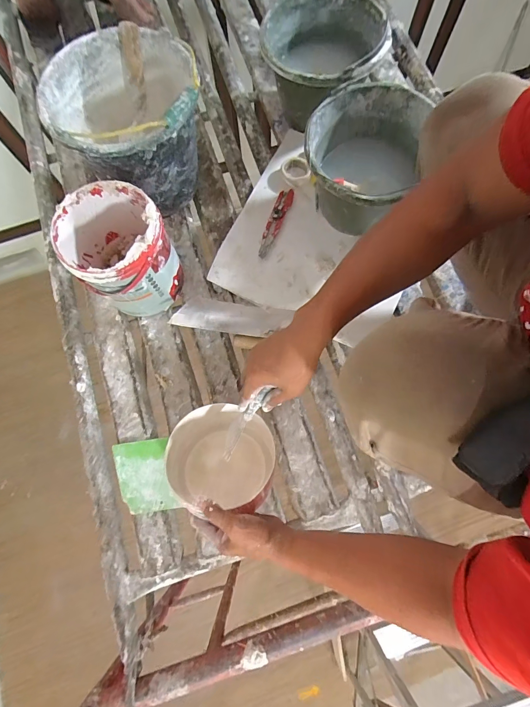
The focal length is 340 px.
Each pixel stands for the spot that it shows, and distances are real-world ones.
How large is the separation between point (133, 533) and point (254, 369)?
1.384ft

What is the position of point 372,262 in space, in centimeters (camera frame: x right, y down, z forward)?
(11.8, -10.0, 37.4)

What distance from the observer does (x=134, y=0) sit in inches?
31.82

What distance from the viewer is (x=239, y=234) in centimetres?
72.5

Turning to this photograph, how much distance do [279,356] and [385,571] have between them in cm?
27.4

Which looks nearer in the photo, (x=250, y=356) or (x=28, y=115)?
(x=250, y=356)

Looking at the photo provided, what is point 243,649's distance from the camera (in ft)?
1.83

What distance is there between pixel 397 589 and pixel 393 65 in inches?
41.60

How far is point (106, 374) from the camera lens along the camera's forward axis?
0.68 metres

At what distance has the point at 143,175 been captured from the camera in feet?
2.03

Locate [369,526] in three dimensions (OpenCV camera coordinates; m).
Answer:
(0.181, 0.301, 0.592)

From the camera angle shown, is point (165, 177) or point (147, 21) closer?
point (165, 177)

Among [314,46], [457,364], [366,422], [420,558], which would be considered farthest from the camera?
[314,46]

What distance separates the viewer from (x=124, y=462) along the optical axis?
2.073ft

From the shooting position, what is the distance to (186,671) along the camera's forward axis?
0.55 metres

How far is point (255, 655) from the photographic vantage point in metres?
0.55

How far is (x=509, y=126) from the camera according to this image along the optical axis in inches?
10.69

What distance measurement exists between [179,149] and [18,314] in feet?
7.48

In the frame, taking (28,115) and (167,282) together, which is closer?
(167,282)

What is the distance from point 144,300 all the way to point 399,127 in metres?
0.57

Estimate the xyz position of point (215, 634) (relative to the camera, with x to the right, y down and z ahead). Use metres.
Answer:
(-0.100, 0.567, 0.688)

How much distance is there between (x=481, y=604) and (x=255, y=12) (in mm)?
1216

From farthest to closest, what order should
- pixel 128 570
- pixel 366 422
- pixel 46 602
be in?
pixel 46 602 → pixel 128 570 → pixel 366 422
